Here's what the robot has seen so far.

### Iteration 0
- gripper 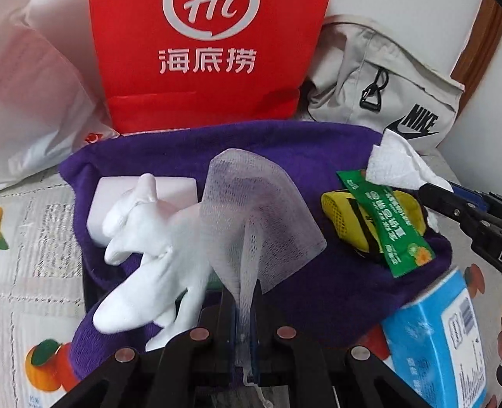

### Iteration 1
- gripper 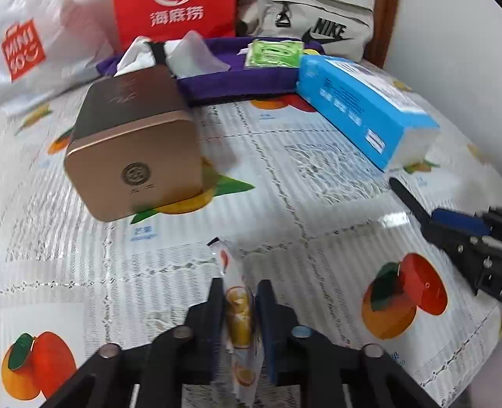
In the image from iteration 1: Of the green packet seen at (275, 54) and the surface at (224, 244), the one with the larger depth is the green packet seen at (275, 54).
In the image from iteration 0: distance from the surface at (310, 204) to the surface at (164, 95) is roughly 0.191 metres
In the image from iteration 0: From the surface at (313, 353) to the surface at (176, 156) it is 0.202 metres.
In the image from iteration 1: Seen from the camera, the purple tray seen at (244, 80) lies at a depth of 0.238 metres.
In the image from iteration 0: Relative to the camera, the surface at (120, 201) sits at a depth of 0.118 metres.
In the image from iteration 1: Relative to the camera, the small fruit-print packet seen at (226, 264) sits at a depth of 0.115 metres.
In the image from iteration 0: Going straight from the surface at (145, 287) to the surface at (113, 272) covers 0.060 metres.
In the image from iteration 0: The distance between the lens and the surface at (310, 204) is 0.227 metres.
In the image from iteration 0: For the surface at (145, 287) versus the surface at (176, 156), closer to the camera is the surface at (145, 287).
